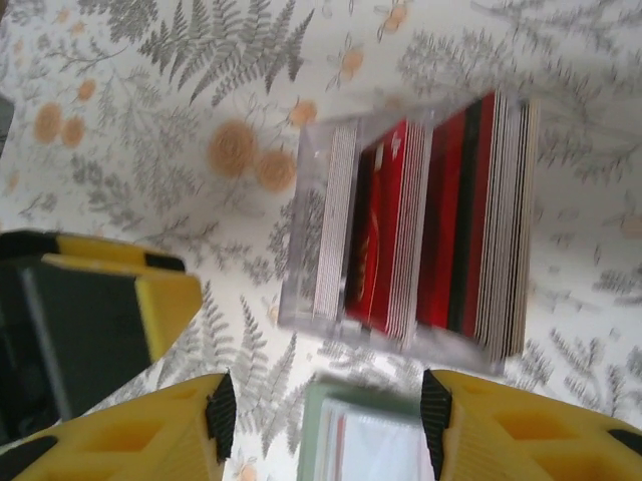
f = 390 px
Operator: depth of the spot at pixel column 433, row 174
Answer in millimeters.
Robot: Approximately 166 millimeters.
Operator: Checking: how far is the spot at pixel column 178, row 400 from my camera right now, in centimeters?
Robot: Depth: 7.5 centimeters.
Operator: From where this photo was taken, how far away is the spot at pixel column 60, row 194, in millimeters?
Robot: Around 340 millimeters.
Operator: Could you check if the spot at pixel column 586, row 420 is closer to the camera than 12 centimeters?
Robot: Yes.
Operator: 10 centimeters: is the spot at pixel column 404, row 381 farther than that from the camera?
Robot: Yes.
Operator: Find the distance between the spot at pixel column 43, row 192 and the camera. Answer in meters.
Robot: The depth is 0.350 meters.
